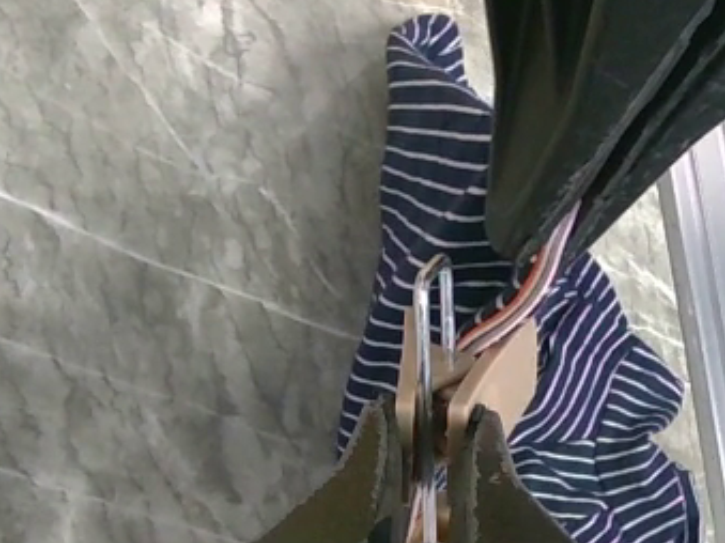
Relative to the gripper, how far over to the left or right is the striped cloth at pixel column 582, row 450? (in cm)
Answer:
4.5 cm right
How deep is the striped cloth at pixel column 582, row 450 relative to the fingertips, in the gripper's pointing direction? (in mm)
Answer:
91 mm
